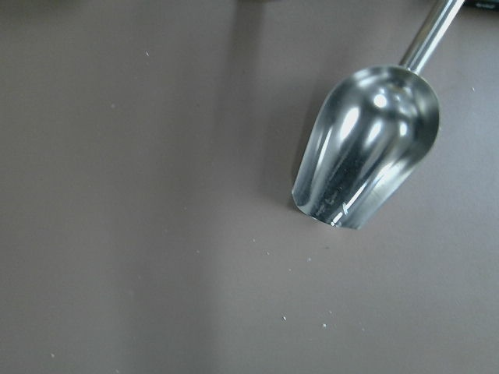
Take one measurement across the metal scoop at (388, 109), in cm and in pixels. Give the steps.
Physical size ≈ 8.9 cm
Edge pixels: (347, 77), (432, 144)
Size in pixels = sqrt((432 - 347)^2 + (144 - 77)^2) = 108 px
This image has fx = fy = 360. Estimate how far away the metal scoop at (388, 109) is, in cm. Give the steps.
Distance = focal length * physical size / size in pixels = 360 * 8.9 / 108 = 29.7 cm
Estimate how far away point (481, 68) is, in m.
0.330
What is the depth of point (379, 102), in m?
0.302
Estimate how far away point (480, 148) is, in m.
0.337
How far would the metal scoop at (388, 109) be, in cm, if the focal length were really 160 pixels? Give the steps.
Distance = focal length * physical size / size in pixels = 160 * 8.9 / 108 = 13.2 cm
